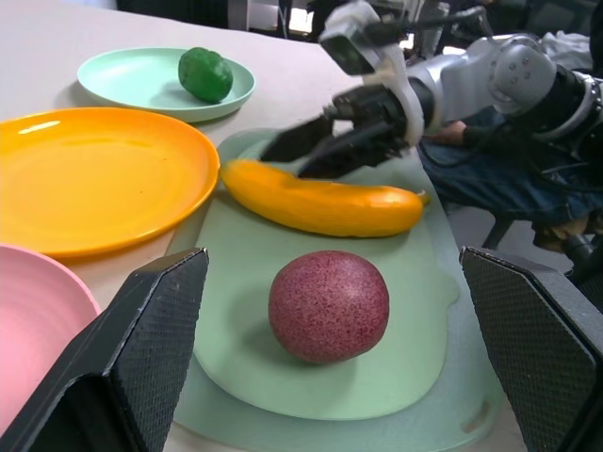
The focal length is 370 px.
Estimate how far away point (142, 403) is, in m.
0.06
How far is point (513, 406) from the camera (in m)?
0.08
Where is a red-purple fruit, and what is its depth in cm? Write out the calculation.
Pixel: (330, 297)
Opposite edges: (268, 306), (388, 306)
Size in pixels = 388 - 268 = 120 px
Real size ≈ 5.9 cm
Depth = focal length · real size / size in pixels = 370 · 5.9 / 120 = 18.2 cm
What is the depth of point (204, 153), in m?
0.32
